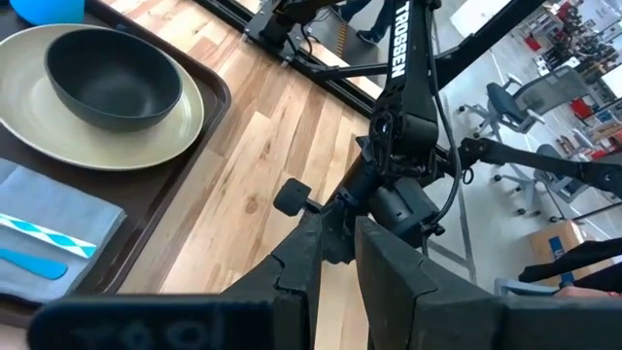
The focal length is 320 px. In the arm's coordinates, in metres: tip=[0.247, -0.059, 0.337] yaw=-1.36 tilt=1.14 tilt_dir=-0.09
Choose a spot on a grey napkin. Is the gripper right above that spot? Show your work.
Grey napkin: at (40, 200)
Going straight down, the gripper lands: below the picture
Error right in the picture ~ -0.163 m
Error up in the picture ~ 0.146 m
Picture right, in the arm's axes = (cos(yaw), sin(yaw)) = (cos(-1.36), sin(-1.36)) = (0.209, -0.978)
Picture up, in the arm's axes = (-sin(yaw), cos(yaw)) = (0.978, 0.209)
Move = error right * picture right + error up * picture up = -0.163 * (0.209, -0.978) + 0.146 * (0.978, 0.209) = (0.109, 0.190) m
Goal = tip + move = (0.247, -0.059) + (0.109, 0.190) = (0.356, 0.131) m
Distance to move = sqrt(0.109**2 + 0.190**2) = 0.219 m
Lined up (within 0.02 m)? 0.219 >= 0.02, so no
